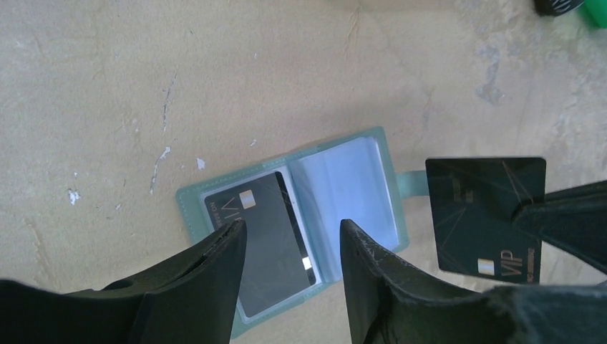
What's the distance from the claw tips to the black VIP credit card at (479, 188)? 10.0 cm
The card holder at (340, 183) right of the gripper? yes
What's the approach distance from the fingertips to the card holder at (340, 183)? 6.4 cm
